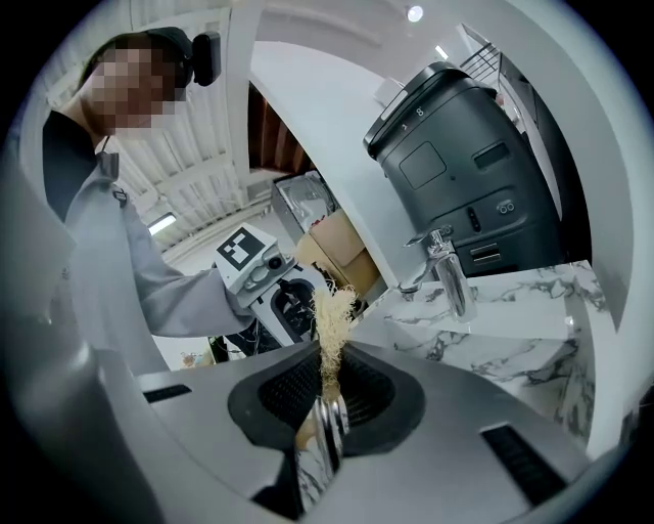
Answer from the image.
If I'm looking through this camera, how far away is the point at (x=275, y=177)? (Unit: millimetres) around 2571 mm
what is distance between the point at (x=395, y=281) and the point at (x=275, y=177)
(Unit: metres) around 2.852 m
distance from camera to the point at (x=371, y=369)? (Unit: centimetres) around 6.9 cm
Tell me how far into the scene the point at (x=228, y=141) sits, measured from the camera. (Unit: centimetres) around 137.3 cm
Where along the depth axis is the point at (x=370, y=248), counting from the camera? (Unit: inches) around 32.2 in
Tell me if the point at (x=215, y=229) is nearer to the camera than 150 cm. no
